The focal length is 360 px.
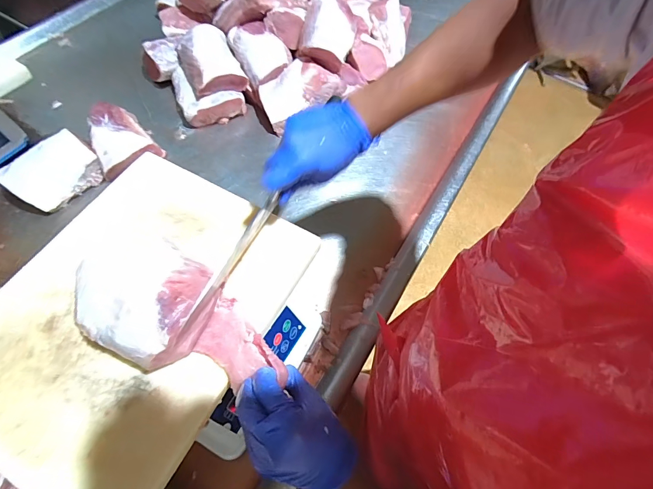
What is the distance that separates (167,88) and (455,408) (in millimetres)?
964

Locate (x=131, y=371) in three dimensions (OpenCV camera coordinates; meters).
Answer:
(-0.214, 0.139, 0.390)

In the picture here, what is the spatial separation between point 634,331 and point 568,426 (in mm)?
49

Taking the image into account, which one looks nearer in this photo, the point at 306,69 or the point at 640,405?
the point at 640,405

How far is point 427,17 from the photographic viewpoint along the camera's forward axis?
1.113 meters

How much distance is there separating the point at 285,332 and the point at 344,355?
0.120 meters

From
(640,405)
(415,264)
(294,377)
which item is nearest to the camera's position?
(640,405)

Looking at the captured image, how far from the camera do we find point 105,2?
3.501 feet

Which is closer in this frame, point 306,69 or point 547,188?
point 547,188

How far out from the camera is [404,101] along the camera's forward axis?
393 millimetres

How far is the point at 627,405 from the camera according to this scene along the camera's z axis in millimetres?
142

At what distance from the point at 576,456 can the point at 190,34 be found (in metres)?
0.941

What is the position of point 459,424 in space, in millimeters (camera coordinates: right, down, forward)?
(75, 101, 199)

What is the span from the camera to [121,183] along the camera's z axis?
0.511 meters

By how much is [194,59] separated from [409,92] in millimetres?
588

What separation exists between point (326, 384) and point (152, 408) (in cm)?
24.8

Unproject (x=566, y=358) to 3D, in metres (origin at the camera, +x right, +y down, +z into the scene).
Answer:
(0.119, 0.057, 0.176)

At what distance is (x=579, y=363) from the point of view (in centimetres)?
17.0

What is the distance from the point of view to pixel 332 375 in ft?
1.782

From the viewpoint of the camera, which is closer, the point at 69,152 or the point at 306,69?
the point at 69,152

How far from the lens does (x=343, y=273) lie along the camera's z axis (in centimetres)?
64.4

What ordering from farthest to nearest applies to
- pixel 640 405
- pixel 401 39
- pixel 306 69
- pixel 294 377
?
pixel 401 39
pixel 306 69
pixel 294 377
pixel 640 405

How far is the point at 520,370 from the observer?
195 millimetres
